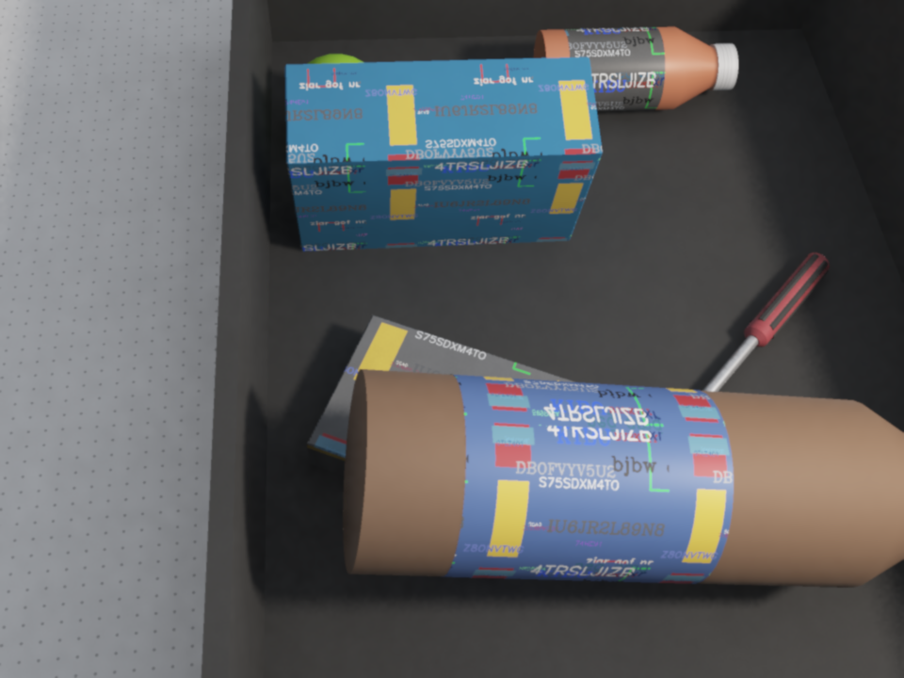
How far away from the viewer does the screwdriver located at (775,314) sit?
A. 86.7 cm
B. 61.1 cm
B. 61.1 cm
what is distance of the box located at (440,151) to the camera
A. 19.5 cm
B. 55.1 cm
C. 27.6 cm
D. 39.0 cm
B. 55.1 cm
Tell me how far into the scene the bottle located at (643,64) sits, measured from the camera.
A. 67.8 cm
B. 99.6 cm
A. 67.8 cm
